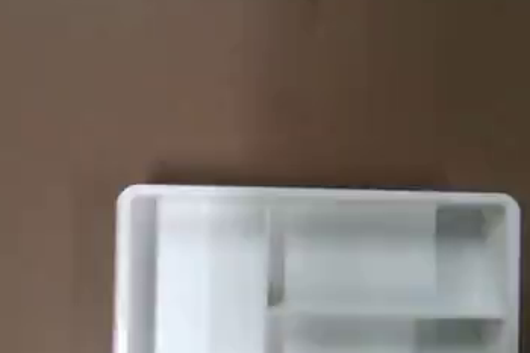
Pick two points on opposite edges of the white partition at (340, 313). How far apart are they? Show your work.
Real size ~ 23.8 cm
Endpoints: (114, 309), (520, 317)
Apparent size = sqrt((520 - 114)**2 + (317 - 309)**2) = 406 px
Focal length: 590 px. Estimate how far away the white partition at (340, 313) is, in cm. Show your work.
Distance = focal length * real size / apparent size = 590 * 23.8 / 406 = 34.6 cm
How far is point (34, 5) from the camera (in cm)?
38.2
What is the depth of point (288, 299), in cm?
37.5
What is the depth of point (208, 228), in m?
0.38
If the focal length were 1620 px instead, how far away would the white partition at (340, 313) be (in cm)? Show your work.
Distance = focal length * real size / apparent size = 1620 * 23.8 / 406 = 95.0 cm
